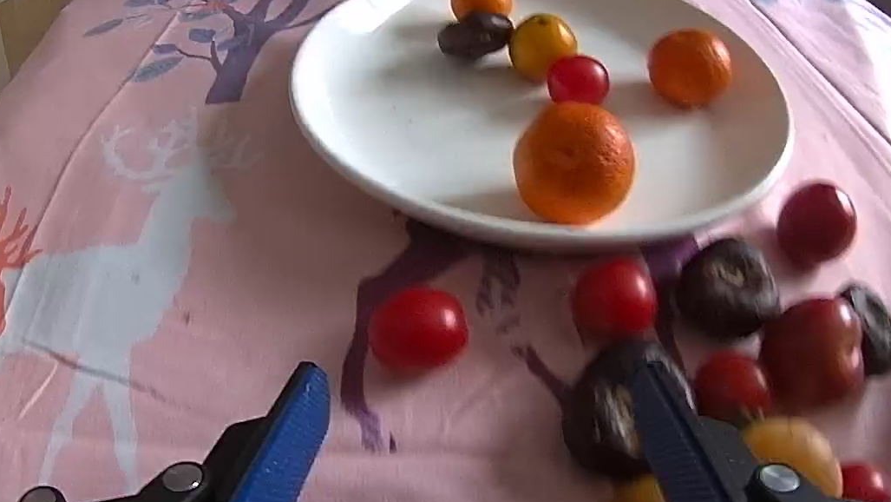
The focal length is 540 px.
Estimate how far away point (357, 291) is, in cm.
19.9
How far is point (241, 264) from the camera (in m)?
0.20
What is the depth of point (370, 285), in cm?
20.0
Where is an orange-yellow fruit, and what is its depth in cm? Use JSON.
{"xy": [576, 161], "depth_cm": 19.3}
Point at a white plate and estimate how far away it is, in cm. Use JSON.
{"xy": [417, 126], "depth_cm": 25.7}
